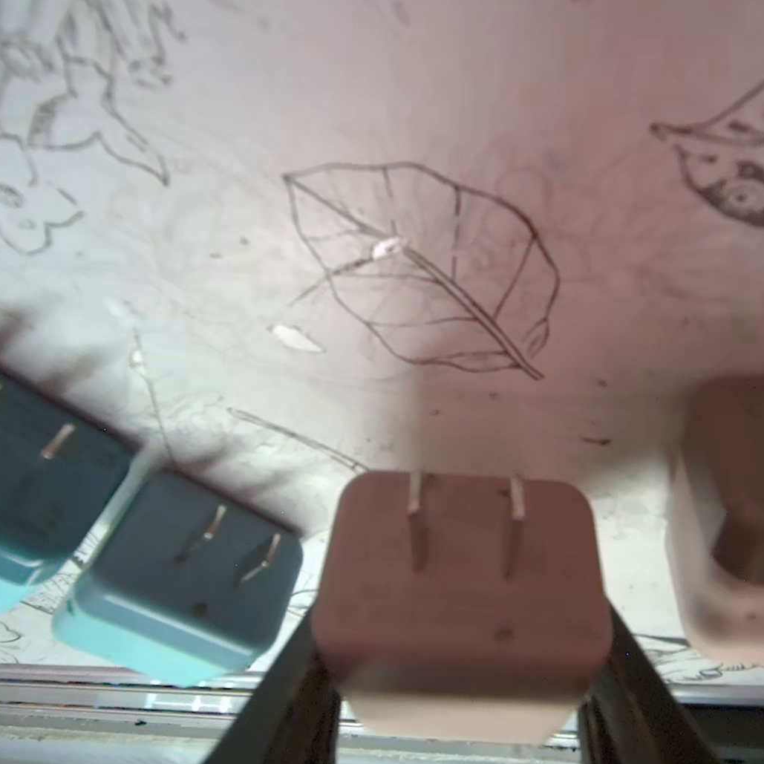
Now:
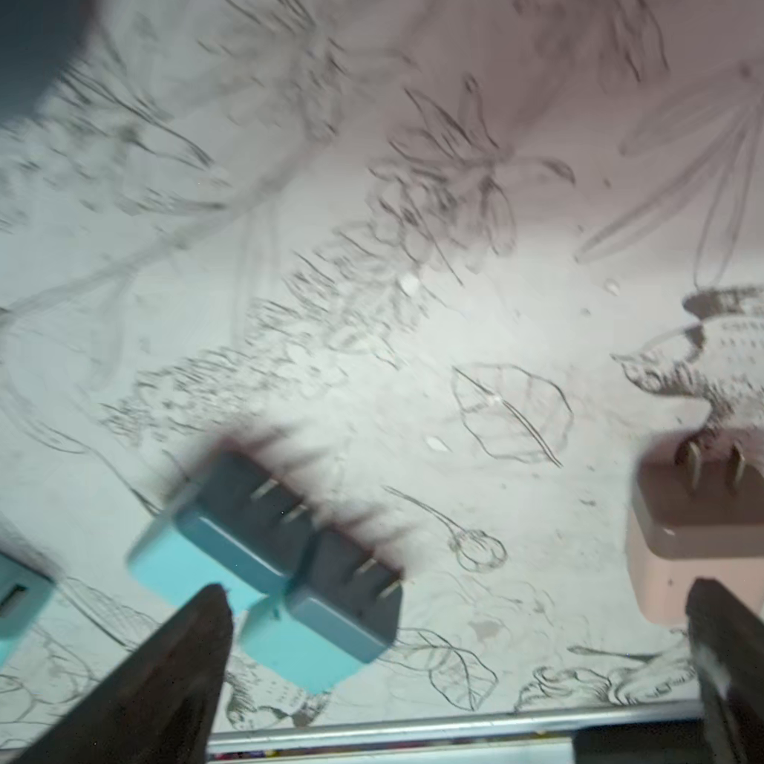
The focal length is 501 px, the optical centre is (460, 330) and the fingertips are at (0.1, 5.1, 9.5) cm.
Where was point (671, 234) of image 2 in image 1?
out of view
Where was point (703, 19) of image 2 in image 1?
out of view
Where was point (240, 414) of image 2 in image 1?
out of view
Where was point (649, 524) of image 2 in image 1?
[711, 497]
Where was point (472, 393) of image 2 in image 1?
[337, 233]
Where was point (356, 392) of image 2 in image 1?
[107, 237]
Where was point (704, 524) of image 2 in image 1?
out of view
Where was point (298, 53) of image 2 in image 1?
out of view
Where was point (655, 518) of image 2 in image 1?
[725, 489]
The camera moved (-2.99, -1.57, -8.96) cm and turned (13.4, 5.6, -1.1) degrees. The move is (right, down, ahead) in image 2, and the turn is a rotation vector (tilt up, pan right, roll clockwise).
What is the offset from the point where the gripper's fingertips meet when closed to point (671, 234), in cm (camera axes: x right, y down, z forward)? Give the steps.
Same point in image 1: out of view, so can't triangulate
Depth ~ 14.2 cm
Right of the camera ~ 6.0 cm
Down from the camera ~ -2.5 cm
Offset = (right, down, depth) - fingertips = (6.0, -2.5, 14.2) - (0.1, 5.1, 9.5) = (5.9, -7.6, 4.7) cm
If I closed now, would that point be between the fingertips? no
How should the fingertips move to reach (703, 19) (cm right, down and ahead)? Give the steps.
Same point in image 1: out of view, so can't triangulate
Depth ~ 12.1 cm
Right of the camera ~ 5.9 cm
Down from the camera ~ -7.0 cm
Offset = (right, down, depth) - fingertips = (5.9, -7.0, 12.1) - (0.1, 5.1, 9.5) = (5.8, -12.1, 2.6) cm
If I closed now, would that point be between the fingertips? no
